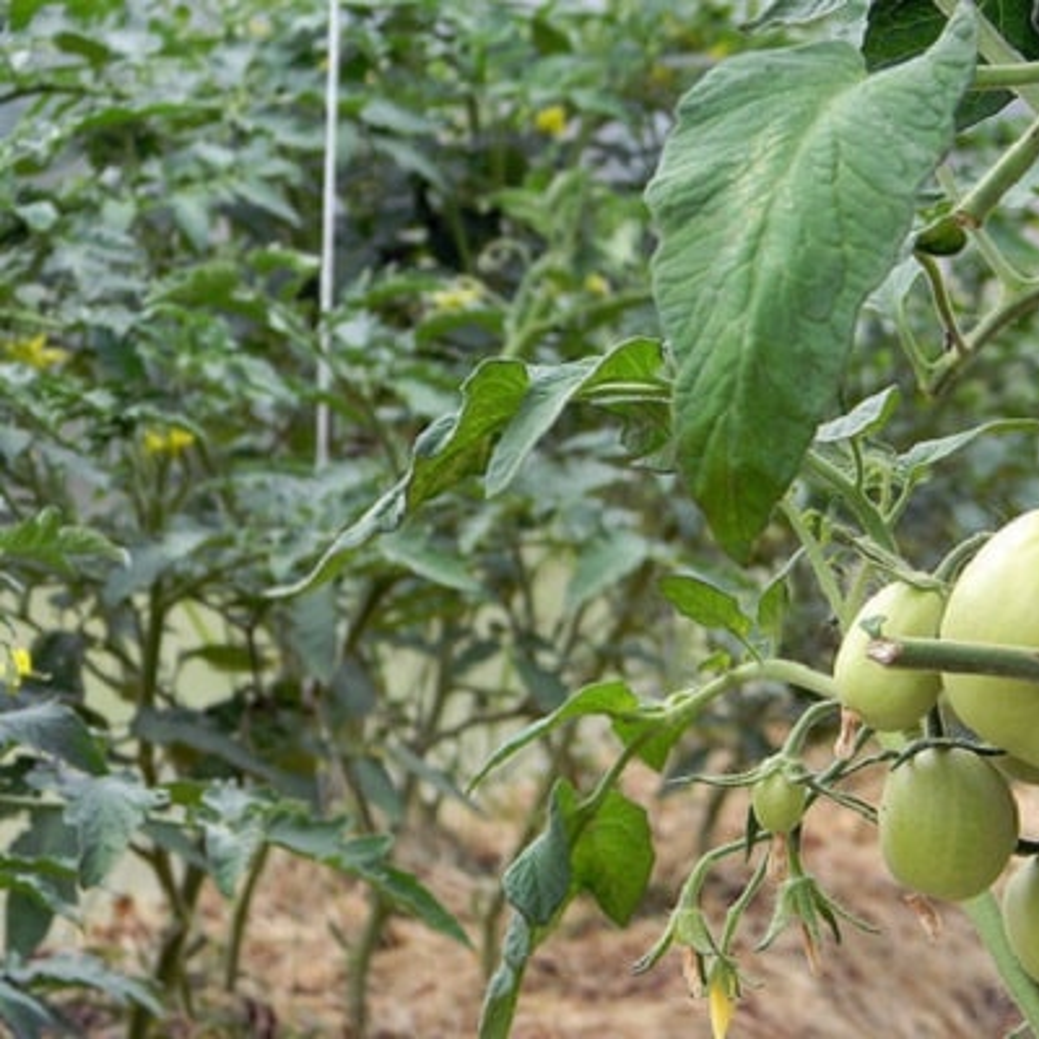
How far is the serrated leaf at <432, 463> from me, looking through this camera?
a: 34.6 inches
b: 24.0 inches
a
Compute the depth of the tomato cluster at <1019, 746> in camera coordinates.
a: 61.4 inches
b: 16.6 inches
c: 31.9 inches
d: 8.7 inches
c
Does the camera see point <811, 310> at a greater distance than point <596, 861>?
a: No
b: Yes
a
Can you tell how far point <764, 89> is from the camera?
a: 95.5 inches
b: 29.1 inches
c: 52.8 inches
b
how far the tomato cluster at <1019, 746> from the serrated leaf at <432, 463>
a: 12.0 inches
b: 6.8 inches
b
